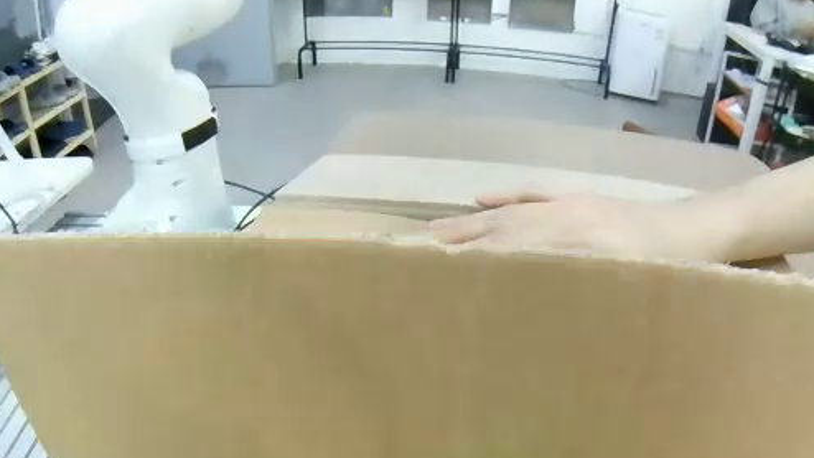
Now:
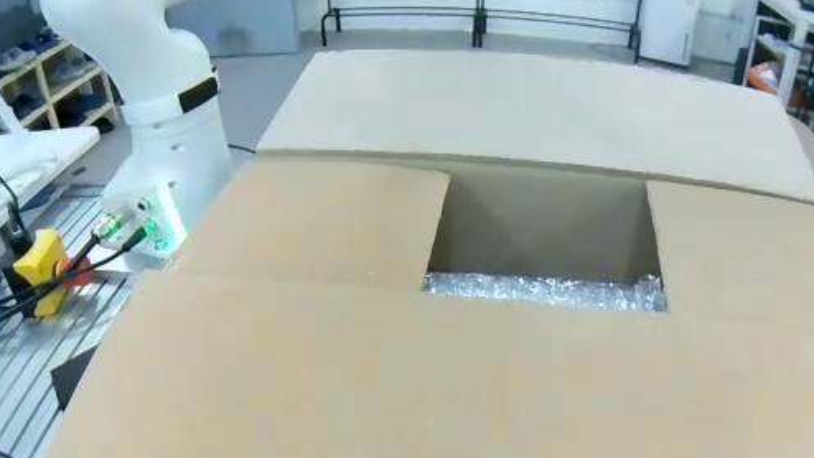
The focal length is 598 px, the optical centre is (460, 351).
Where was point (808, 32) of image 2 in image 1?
[774, 67]
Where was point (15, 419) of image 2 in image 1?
[23, 437]
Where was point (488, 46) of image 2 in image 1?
[461, 82]
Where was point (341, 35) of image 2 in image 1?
[317, 68]
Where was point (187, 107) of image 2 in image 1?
[189, 146]
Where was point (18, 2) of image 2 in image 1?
[2, 24]
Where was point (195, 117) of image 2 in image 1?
[196, 155]
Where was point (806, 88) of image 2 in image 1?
[772, 121]
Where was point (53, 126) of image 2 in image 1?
[36, 152]
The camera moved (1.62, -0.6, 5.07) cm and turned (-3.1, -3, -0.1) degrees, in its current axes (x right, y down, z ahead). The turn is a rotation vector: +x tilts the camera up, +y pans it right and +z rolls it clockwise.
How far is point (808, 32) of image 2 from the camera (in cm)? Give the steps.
In image 1: (774, 67)
Lens distortion: too large to triangulate
Estimated depth ≈ 212.0 cm
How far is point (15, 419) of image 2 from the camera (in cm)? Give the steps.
In image 1: (23, 437)
Lens distortion: too large to triangulate
Estimated depth ≈ 49.2 cm
